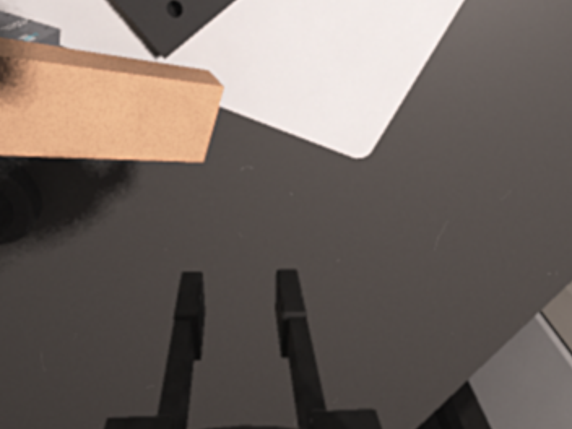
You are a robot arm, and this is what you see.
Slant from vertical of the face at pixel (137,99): 64°
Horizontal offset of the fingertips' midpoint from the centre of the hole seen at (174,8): 3 inches
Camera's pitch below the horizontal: 56°
